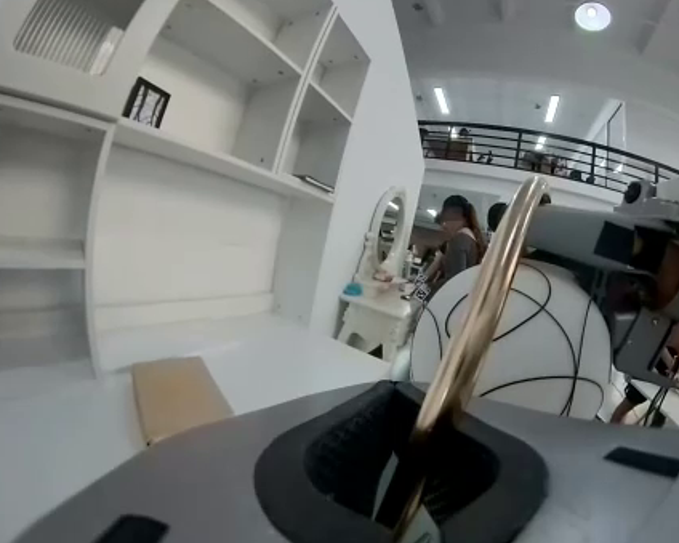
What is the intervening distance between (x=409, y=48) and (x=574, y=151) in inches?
151.26

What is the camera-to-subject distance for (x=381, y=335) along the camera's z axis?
1.449 meters

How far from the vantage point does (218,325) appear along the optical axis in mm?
828

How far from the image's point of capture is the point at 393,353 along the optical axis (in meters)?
1.447

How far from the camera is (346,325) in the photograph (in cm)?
158.4

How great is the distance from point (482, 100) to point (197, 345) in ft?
19.900

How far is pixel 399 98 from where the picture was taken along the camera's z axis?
1569mm

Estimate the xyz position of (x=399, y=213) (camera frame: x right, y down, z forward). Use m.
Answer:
(0.531, -0.524, 2.089)

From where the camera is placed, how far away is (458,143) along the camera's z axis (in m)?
3.974

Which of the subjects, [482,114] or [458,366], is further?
[482,114]

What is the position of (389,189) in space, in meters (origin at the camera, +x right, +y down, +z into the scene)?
(0.378, -0.639, 1.786)

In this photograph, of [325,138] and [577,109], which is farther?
[577,109]

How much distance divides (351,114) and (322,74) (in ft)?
1.077

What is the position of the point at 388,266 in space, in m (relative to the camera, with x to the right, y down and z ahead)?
(0.419, -0.041, 2.055)

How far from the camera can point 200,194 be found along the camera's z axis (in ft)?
2.439

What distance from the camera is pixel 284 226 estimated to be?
3.426ft

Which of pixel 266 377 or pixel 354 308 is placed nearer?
pixel 266 377

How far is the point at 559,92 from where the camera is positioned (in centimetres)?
280.5

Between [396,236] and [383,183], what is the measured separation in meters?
0.590

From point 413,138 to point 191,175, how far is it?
196.5 cm

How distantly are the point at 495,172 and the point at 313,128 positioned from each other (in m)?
3.970

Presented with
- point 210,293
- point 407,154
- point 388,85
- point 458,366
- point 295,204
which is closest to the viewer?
point 458,366

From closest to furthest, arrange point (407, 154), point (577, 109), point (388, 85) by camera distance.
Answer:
point (388, 85) → point (407, 154) → point (577, 109)
